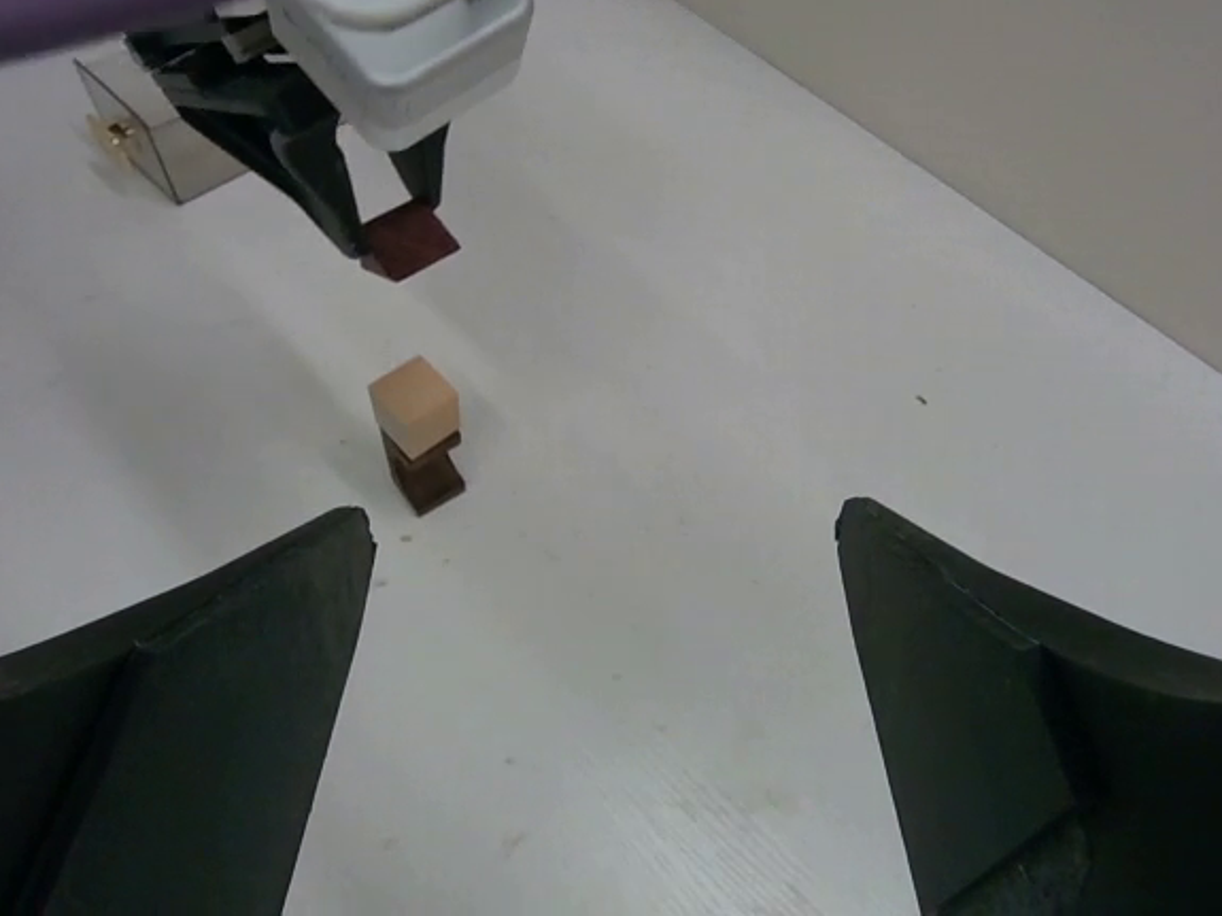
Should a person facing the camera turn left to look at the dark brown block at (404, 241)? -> no
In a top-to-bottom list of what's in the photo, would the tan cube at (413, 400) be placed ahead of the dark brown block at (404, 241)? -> no
